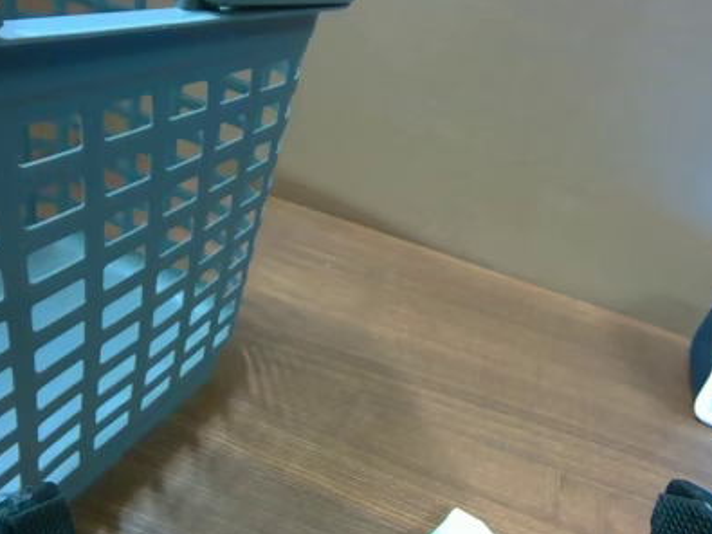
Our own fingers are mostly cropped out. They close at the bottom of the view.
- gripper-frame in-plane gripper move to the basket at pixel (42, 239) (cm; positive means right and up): -11.2, 0.4
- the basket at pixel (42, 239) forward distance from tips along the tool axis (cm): 12.2
